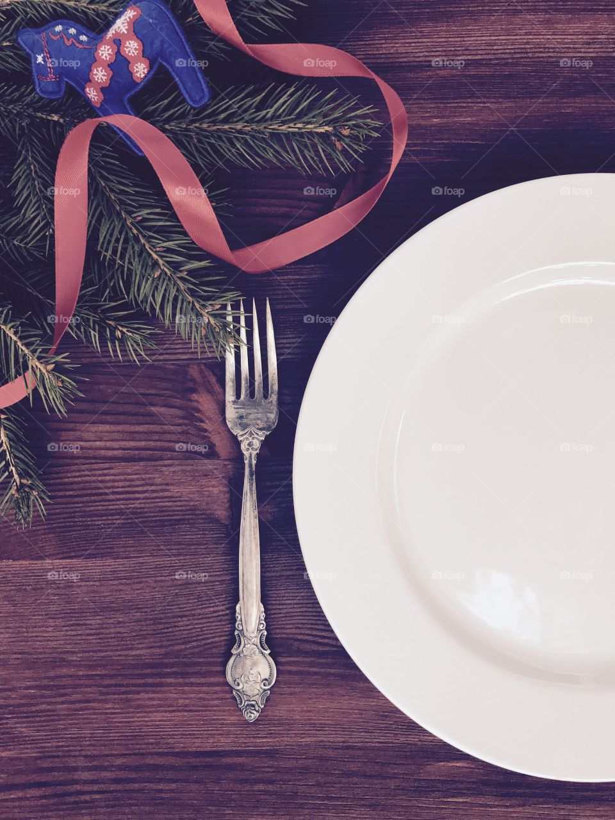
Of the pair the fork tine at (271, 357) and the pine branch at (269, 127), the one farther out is the fork tine.
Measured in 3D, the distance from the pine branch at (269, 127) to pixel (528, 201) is 4 in.
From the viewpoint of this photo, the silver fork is 14 in away.
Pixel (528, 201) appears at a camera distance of 12 in.
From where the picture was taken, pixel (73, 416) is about 14 in away.
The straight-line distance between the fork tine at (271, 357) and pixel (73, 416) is 4 in.
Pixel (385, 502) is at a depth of 13 in.
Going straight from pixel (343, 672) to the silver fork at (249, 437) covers 5 in.
